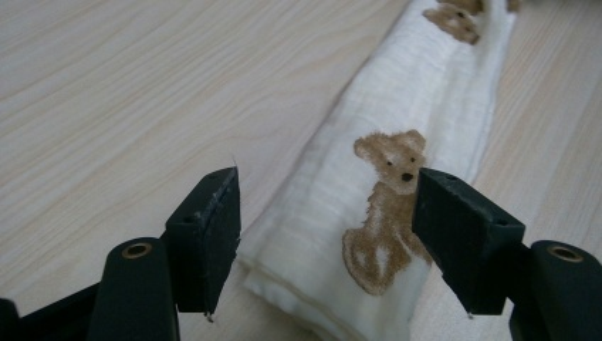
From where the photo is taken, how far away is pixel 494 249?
0.221 feet

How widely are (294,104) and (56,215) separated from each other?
131mm

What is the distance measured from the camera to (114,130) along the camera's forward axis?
6.59 inches

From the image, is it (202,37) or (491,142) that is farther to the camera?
(202,37)

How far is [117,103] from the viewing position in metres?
0.176

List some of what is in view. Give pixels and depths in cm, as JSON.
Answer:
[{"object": "folded white bear-print cloth", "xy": [398, 142], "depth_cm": 16.8}]

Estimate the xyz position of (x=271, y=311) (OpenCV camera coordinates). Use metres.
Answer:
(-0.012, 0.059, 0.128)

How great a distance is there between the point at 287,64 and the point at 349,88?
4.3 centimetres

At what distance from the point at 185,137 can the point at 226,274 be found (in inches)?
4.08

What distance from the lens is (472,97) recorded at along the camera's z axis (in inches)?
7.31

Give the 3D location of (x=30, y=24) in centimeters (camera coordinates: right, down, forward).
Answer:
(-17.9, -9.7, 20.3)

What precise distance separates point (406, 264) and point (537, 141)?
0.358ft

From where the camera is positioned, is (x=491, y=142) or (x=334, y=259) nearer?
(x=334, y=259)

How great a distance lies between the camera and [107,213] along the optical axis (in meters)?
0.145

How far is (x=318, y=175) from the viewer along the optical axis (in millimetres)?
158

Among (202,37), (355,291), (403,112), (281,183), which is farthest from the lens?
(202,37)

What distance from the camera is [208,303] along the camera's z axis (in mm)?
71

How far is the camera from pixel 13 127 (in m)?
0.166
